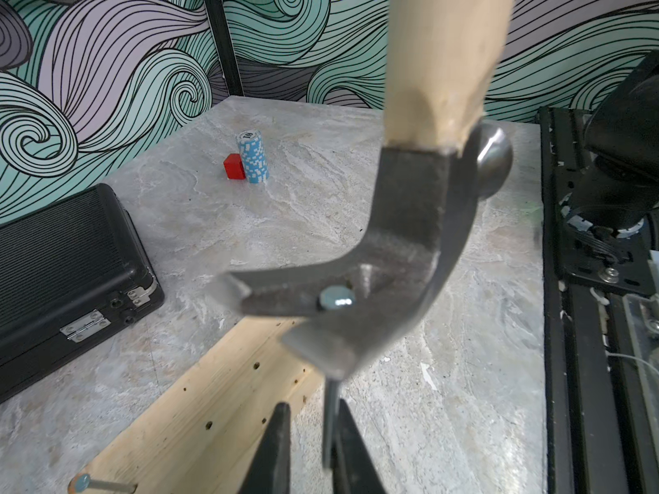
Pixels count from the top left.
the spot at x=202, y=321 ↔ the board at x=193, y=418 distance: 114 millimetres.
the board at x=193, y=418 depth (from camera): 192 millimetres.
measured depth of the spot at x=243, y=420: 190 millimetres.
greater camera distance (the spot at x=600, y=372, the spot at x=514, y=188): The spot at x=514, y=188.
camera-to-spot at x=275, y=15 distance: 654 millimetres.
